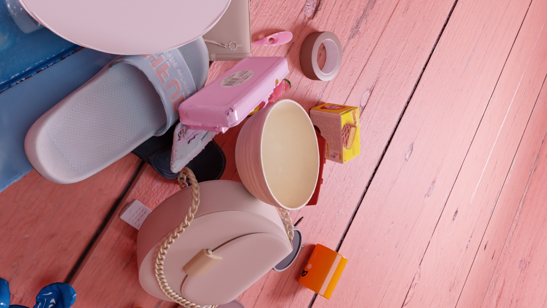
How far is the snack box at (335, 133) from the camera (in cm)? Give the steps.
Edges: (335, 104), (335, 162)
Actual size ≈ 11.9 cm
Size in the image = 162 - 104 = 58 px
Focal length ≈ 390 px
Distance from the camera = focal length * actual size / size in the image = 390 * 11.9 / 58 = 80.0 cm
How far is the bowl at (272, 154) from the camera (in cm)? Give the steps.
Edges: (282, 99), (283, 208)
Actual size ≈ 15.4 cm
Size in the image = sqrt((283 - 282)^2 + (208 - 99)^2) = 109 px
Distance from the camera = focal length * actual size / size in the image = 390 * 15.4 / 109 = 55.1 cm
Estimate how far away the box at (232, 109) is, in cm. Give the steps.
Edges: (172, 147), (287, 60)
Actual size ≈ 19.2 cm
Size in the image = sqrt((287 - 172)^2 + (147 - 60)^2) = 144 px
Distance from the camera = focal length * actual size / size in the image = 390 * 19.2 / 144 = 52.0 cm
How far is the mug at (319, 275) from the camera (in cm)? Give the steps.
Edges: (333, 250), (312, 290)
Actual size ≈ 10.3 cm
Size in the image = sqrt((333 - 312)^2 + (290 - 250)^2) = 45 px
Distance from the camera = focal length * actual size / size in the image = 390 * 10.3 / 45 = 89.3 cm
